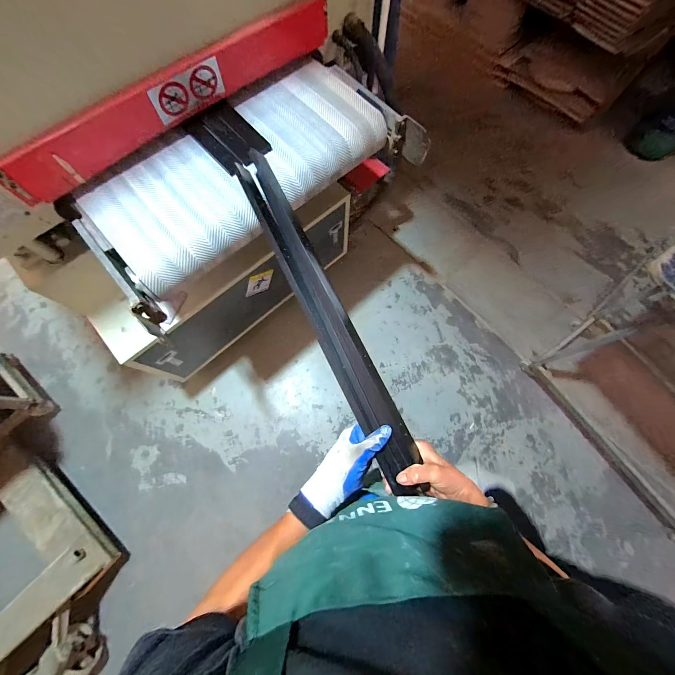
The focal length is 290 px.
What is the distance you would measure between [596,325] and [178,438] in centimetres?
218.2

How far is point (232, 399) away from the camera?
1.49 metres

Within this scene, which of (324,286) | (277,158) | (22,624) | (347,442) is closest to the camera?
(347,442)

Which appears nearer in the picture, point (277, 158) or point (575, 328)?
point (277, 158)

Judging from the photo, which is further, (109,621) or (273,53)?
(109,621)

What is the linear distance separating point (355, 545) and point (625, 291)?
92.09 inches

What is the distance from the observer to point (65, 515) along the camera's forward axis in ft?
4.39

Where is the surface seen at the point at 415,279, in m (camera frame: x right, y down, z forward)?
(0.470, -0.344, 1.732)

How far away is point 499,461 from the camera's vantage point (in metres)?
1.42

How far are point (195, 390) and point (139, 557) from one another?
0.85 m

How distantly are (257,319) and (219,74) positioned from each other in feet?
3.19

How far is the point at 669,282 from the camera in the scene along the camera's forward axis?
0.72 m

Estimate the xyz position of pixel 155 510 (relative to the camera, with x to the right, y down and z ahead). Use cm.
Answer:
(-90.4, 86.2, 143.8)

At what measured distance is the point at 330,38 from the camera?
919 millimetres

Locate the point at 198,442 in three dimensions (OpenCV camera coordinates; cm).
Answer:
(-68.8, 52.1, 143.4)

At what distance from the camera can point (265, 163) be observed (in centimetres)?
62.9

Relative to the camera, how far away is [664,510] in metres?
1.29

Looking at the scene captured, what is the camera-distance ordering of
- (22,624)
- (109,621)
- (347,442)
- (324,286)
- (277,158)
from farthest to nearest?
(109,621)
(22,624)
(277,158)
(324,286)
(347,442)

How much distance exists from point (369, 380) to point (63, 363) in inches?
78.89

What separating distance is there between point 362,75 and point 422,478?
123.8 cm

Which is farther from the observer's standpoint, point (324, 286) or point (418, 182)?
point (418, 182)

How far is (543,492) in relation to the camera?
139.9 centimetres

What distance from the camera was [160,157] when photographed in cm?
75.3
